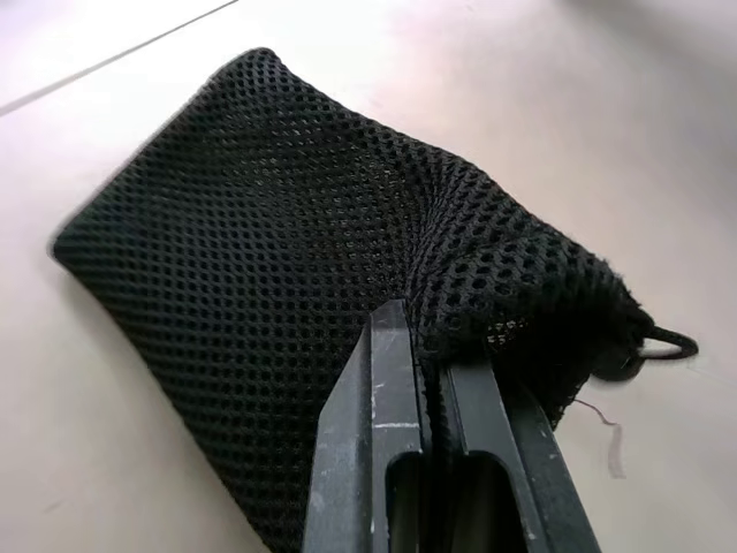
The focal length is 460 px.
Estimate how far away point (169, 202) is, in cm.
13.8
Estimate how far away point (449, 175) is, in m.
0.117
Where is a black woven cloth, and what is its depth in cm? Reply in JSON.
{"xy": [242, 250], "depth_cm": 12.8}
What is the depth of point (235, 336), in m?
0.116
